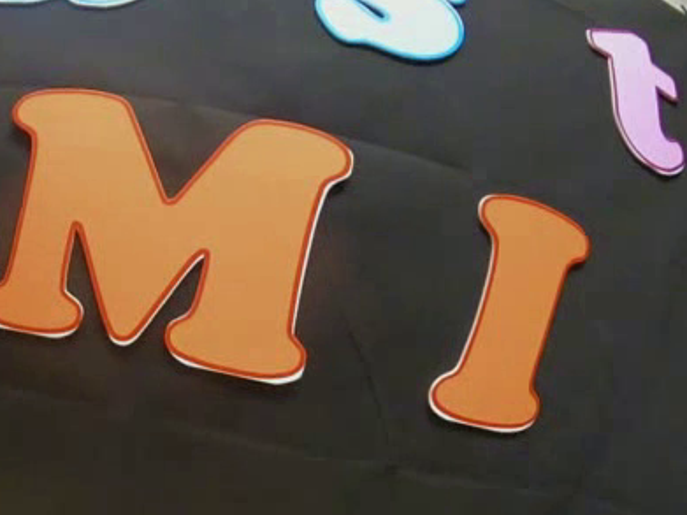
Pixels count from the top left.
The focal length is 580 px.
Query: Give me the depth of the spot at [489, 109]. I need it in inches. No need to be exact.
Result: 25 in.
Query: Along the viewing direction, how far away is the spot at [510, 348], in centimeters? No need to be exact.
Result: 62 cm.
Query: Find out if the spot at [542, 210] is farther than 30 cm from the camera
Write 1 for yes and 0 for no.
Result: 1
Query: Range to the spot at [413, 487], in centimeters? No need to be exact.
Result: 60 cm.
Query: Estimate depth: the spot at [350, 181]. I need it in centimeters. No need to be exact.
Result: 59 cm.
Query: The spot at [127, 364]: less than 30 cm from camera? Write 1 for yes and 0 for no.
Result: 0
